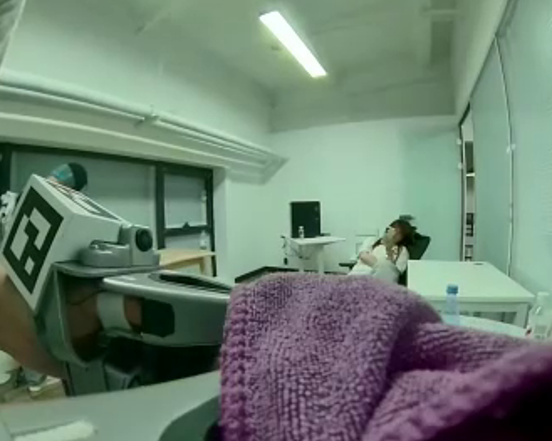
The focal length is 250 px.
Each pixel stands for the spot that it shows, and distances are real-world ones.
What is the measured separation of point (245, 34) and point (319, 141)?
1958 mm

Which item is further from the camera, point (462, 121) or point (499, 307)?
point (462, 121)

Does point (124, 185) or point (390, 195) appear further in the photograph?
point (390, 195)

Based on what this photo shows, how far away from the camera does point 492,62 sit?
1.30 metres

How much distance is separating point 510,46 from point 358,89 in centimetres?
291.1

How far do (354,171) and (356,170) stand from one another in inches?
1.46

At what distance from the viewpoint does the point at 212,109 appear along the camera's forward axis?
133.02 inches

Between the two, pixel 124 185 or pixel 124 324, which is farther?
pixel 124 185

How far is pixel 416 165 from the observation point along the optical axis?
3224mm

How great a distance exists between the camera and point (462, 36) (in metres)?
1.89

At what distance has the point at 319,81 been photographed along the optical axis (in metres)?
3.98

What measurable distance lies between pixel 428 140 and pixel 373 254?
2.25 m

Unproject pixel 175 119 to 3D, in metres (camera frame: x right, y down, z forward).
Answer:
(-1.036, -1.007, 2.468)

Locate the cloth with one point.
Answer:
(416,396)

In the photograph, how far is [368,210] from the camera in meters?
3.62

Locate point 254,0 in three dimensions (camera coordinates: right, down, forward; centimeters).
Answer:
(-32.7, -231.5, 224.0)

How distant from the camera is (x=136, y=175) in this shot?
3.07m

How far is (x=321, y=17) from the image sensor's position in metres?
2.52
